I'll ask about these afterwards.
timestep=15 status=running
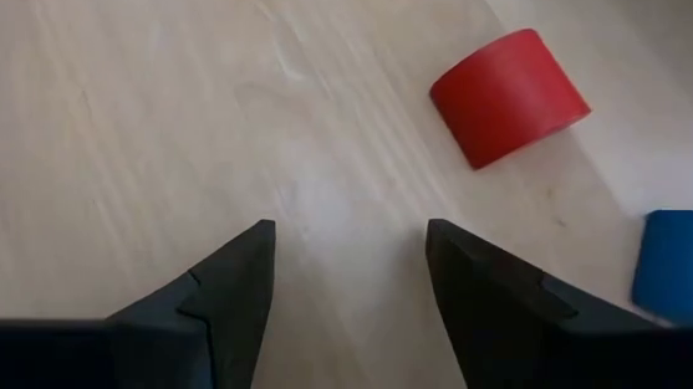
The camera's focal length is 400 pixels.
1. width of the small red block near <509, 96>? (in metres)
0.032
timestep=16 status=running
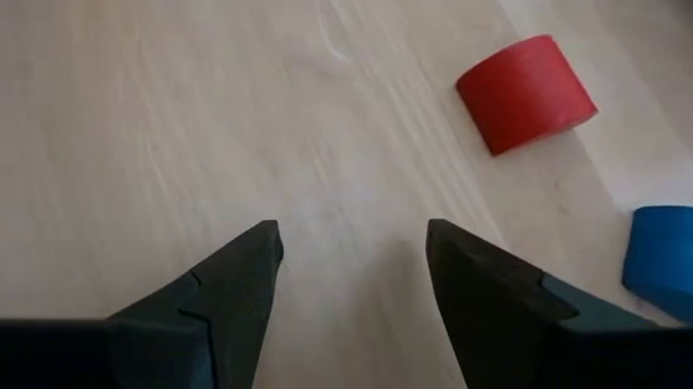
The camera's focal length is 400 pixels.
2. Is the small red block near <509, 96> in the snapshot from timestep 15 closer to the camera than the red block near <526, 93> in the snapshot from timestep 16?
Yes.
